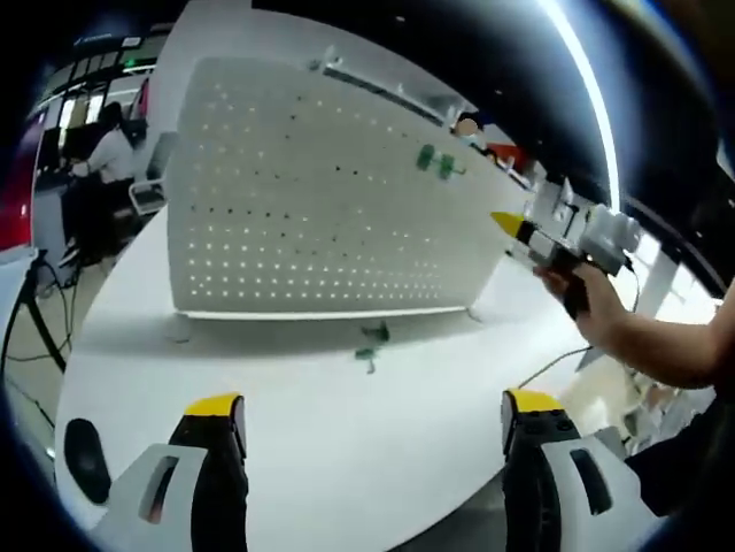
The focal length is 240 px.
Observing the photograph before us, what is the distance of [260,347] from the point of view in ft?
1.064

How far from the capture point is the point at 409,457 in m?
0.248

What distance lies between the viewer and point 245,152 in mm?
230

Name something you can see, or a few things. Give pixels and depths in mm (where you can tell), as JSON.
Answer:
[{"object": "white table", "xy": [345, 460], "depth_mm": 224}, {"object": "cable", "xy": [552, 362]}, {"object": "white pegboard", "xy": [310, 196], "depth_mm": 302}]

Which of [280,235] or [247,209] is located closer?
[247,209]

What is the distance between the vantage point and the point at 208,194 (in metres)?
0.236

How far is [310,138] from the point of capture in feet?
0.841

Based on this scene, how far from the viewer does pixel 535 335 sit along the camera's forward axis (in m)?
0.681

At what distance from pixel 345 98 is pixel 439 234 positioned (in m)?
0.296

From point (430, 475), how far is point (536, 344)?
0.599m

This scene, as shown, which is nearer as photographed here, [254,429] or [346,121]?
[254,429]

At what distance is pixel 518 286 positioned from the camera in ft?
3.650

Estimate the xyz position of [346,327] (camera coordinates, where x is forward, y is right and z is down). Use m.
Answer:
(0.435, -0.045, 0.082)

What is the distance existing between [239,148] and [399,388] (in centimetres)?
39.4

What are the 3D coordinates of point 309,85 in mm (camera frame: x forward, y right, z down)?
(213, -73, -232)

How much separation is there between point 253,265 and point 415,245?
0.276 m

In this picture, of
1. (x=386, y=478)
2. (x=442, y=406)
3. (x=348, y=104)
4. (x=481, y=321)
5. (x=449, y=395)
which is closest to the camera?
(x=386, y=478)

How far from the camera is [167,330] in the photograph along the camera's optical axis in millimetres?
267
